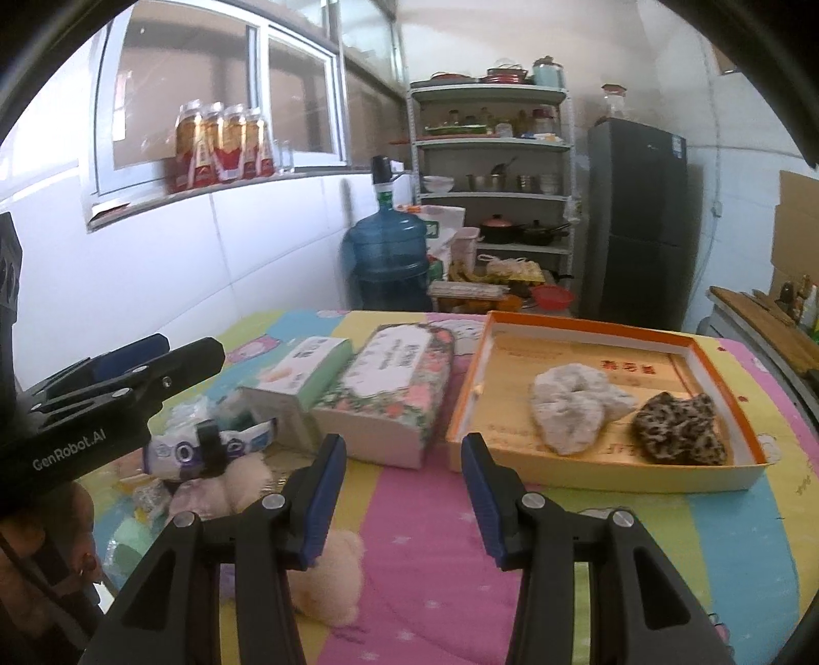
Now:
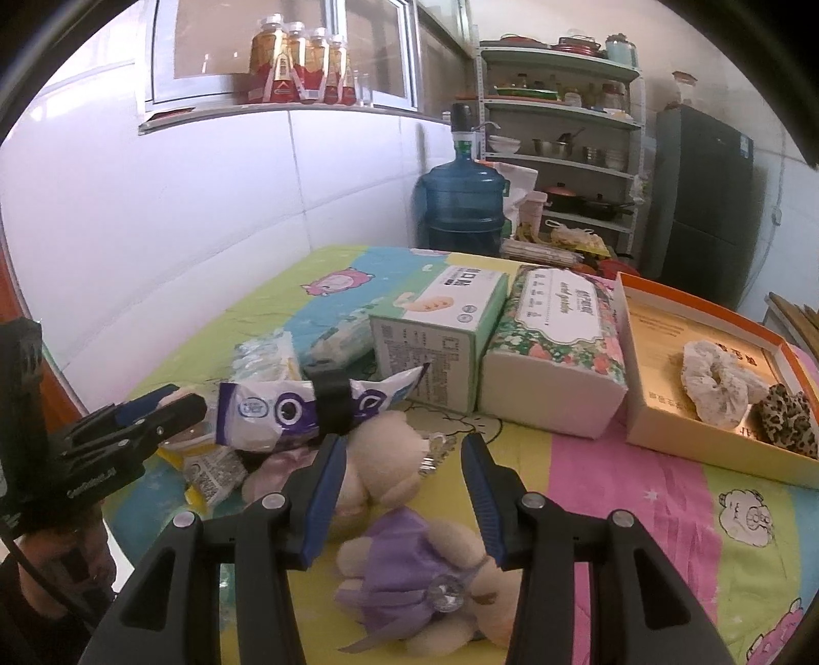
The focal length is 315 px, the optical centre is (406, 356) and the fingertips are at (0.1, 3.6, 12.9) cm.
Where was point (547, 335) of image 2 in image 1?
[355, 391]
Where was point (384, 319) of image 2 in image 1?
[247, 388]
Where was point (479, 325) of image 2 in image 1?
[302, 389]
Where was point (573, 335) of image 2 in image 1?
[378, 388]
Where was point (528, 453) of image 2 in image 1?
[355, 483]
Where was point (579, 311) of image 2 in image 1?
[396, 366]
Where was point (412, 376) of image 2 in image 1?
[263, 428]
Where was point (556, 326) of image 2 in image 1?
[367, 382]
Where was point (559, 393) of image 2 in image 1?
[367, 435]
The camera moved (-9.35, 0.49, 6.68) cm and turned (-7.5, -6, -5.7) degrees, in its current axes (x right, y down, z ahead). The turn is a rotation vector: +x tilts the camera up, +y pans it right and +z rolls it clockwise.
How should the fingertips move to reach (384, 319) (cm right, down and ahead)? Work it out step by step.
Same point in image 1: (247, 388)
Lens distortion: too large to triangulate
Depth by eye ≈ 18.2 cm
Right of the camera = (x - centre x) * depth / focal length = (384 - 406) * 18.2 / 315 = -1.3 cm
Down from the camera = (y - centre y) * depth / focal length = (319 - 356) * 18.2 / 315 = -2.1 cm
Offset = (right, down, depth) - fingertips = (-1.3, -2.1, 18.2) - (0.1, 3.6, 12.9) = (-1.4, -5.7, 5.3) cm
Between the fingers? no
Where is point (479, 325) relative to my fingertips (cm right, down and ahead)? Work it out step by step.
Same point in image 1: (302, 389)
Lens distortion: small
Corrected for the turn = (302, 389) rotated by (7.5, 6, 5.7) degrees = (337, 339)
Parallax in x = 337 - 479 = -142 px
Pixels from centre = 337 - 406 = -69 px
Depth = (focal length * move right - pixels from centre * move ahead) / parallax = (315 * (-9.35) - (-69) * 6.68) / (-142) = (-2945.25 - (-460.92)) / (-142) = -2484.33 / (-142) = 17.5 cm
Right of the camera ≈ 4.2 cm
Down from the camera ≈ -1.8 cm
Offset = (right, down, depth) - fingertips = (4.2, -1.8, 17.5) - (0.1, 3.6, 12.9) = (4.1, -5.4, 4.6) cm
Between the fingers? no
